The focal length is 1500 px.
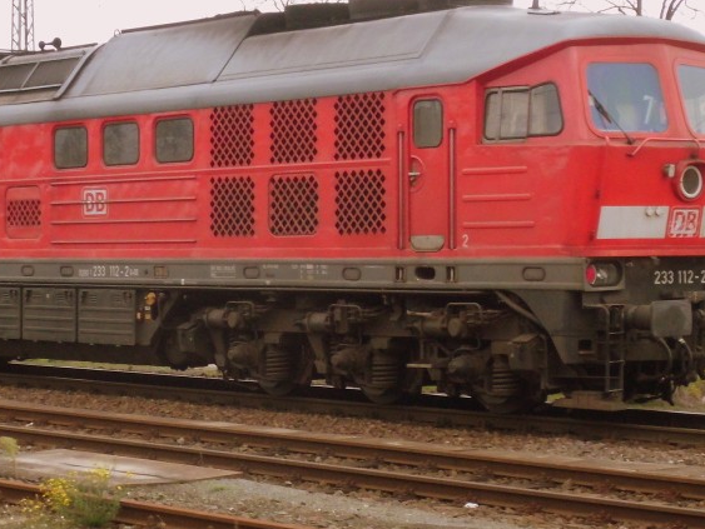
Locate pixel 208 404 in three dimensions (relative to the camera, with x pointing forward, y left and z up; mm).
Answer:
(16724, 1603, -1561)

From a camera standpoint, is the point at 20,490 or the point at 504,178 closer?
the point at 20,490

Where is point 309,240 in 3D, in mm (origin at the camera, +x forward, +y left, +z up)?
(15462, 439, 245)

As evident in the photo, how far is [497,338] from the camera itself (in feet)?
47.0

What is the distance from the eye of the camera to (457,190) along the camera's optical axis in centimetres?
1424

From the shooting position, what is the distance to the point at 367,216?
49.0 ft

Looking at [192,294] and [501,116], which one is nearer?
[501,116]

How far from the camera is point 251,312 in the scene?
16.2 m

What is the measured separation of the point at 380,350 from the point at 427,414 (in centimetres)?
85

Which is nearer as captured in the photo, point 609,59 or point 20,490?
point 20,490

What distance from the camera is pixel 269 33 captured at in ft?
54.4

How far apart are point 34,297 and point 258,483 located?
23.9 ft

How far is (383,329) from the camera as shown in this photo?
49.7ft

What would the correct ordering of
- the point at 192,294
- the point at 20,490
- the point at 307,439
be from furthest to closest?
the point at 192,294 → the point at 307,439 → the point at 20,490

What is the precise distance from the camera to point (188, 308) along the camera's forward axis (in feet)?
56.5

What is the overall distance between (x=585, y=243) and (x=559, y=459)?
83.7 inches

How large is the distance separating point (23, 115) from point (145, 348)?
129 inches

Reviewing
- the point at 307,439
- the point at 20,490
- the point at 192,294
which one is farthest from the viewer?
the point at 192,294

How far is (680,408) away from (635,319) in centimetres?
375

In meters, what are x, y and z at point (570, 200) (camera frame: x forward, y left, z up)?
(13.50, -1.91, 0.57)

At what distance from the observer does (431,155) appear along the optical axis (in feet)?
47.2

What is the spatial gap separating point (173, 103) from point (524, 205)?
468 cm

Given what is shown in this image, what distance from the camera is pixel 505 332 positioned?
1424 centimetres
